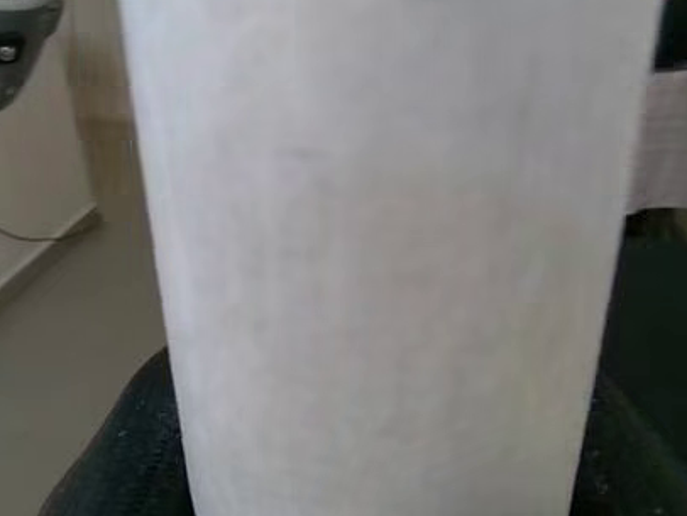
the spot at (535, 224) depth (from camera) (mm) = 51
the spot at (75, 483) z distance from camera (mm) = 61
the spot at (472, 406) depth from viewpoint (mm) = 52
the spot at (488, 281) depth value (mm) = 50
